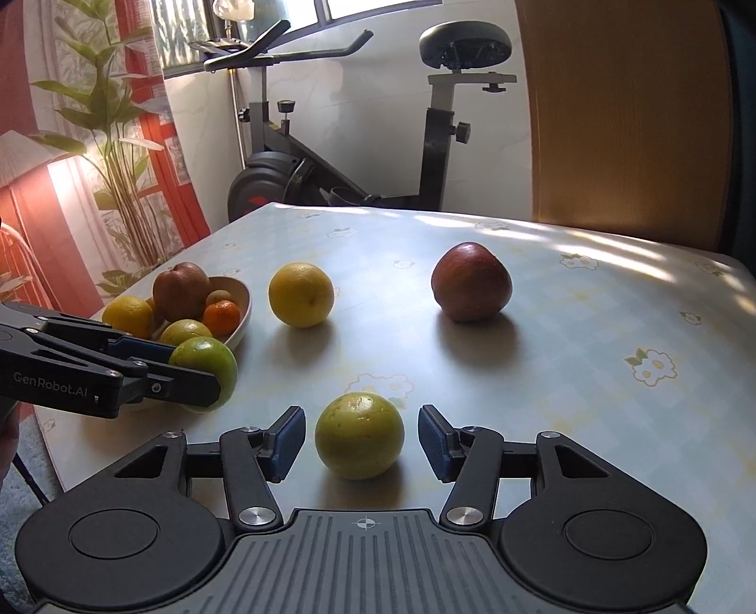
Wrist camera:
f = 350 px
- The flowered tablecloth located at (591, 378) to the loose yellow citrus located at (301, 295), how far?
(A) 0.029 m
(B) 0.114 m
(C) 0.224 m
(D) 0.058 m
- C
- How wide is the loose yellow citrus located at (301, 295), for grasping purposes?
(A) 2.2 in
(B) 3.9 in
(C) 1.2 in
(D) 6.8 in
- A
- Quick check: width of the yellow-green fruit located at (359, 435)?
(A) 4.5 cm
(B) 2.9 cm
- A
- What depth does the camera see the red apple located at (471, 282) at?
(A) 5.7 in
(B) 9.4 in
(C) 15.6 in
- B
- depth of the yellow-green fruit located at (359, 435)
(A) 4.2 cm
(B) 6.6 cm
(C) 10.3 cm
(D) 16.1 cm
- D
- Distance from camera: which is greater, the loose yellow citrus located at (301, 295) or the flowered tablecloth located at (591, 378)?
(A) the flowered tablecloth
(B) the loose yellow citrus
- B
